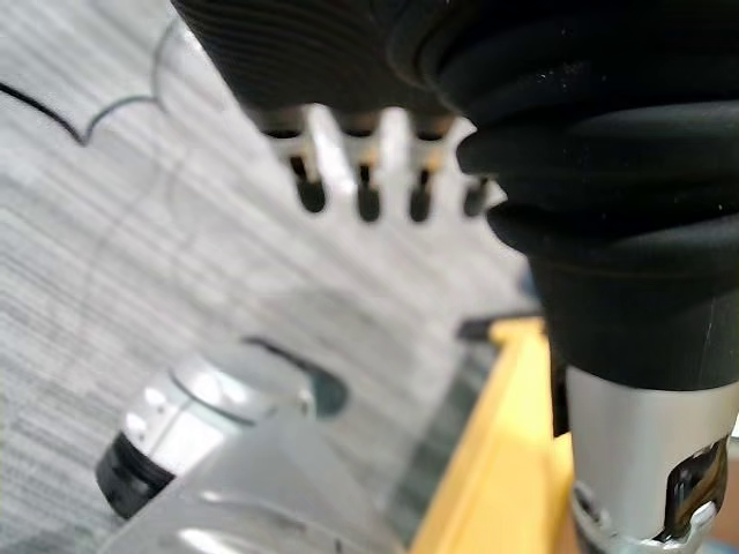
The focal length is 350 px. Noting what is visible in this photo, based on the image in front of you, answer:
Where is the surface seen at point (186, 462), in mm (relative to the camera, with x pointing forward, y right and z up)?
(192, -106, -94)

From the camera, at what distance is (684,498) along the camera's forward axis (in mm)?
67

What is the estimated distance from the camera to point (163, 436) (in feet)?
0.65

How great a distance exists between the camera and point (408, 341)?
24.27 inches

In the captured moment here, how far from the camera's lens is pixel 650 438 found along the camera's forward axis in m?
0.07

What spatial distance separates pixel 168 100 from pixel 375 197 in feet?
1.62

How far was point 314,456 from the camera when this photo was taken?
18.0 cm

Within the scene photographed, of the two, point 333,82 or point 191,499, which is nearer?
point 333,82

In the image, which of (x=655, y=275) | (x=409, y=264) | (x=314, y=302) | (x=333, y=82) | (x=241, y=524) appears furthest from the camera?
(x=409, y=264)

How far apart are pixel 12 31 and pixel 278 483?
2.195 feet

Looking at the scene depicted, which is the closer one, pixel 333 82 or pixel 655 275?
pixel 655 275

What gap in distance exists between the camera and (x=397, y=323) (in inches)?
24.15

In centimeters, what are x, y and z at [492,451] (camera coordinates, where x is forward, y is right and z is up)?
(42.9, 13.5, -19.7)

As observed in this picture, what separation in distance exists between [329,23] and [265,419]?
0.622 feet

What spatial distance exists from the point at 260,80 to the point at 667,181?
8.7 cm

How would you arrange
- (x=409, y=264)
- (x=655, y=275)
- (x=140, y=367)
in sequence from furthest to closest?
(x=409, y=264) > (x=140, y=367) > (x=655, y=275)

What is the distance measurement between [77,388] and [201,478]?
1.401ft

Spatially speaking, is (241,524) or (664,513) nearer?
(664,513)

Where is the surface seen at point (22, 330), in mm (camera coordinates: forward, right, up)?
(416, -426, -49)

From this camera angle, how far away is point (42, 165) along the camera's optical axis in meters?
0.44

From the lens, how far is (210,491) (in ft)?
0.42

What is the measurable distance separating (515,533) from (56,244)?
0.66 metres

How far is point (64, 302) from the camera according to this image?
43.6 cm
